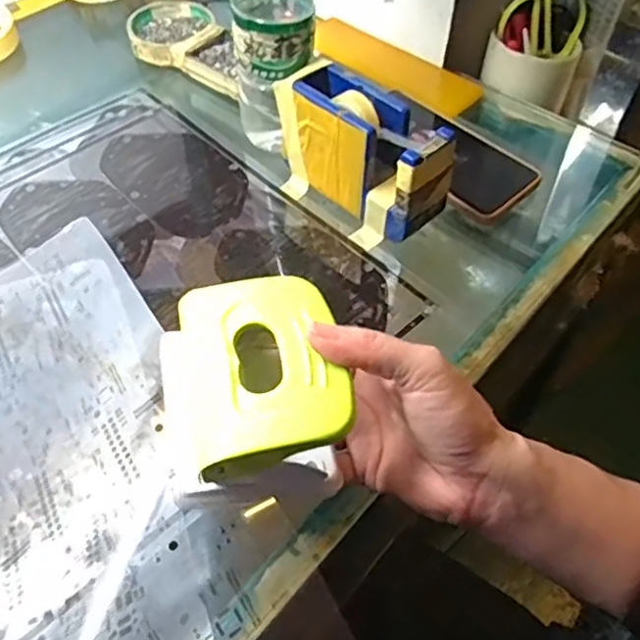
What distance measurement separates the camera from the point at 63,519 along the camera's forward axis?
343 millimetres

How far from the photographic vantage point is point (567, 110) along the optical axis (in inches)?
24.93

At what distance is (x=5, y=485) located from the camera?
1.192 feet

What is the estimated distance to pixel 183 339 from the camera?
0.33 meters

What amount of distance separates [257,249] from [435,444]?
234 millimetres

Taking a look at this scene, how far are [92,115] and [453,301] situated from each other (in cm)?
42.6

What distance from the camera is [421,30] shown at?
617 mm

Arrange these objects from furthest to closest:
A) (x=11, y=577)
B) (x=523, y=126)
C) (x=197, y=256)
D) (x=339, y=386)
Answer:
(x=523, y=126)
(x=197, y=256)
(x=11, y=577)
(x=339, y=386)

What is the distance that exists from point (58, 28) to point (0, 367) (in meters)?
0.57

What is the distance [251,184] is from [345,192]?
3.29 inches

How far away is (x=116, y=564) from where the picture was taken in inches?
12.39

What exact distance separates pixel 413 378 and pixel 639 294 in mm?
1459

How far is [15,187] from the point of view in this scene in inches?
20.53

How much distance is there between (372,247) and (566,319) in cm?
21.2

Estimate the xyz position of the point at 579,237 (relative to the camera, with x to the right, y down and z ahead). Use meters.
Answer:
(0.200, -0.063, 0.496)

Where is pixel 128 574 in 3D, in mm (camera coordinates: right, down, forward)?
(-91, 121, 308)

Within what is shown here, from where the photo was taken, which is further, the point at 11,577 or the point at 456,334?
the point at 456,334

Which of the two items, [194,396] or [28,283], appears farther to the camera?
[28,283]

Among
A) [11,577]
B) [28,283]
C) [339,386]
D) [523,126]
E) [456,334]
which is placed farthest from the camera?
[456,334]

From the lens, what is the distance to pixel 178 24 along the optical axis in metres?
0.67

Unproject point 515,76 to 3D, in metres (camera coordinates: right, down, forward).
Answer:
(0.182, -0.227, 0.603)

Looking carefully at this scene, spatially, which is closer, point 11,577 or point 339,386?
point 339,386

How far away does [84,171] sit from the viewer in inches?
21.02
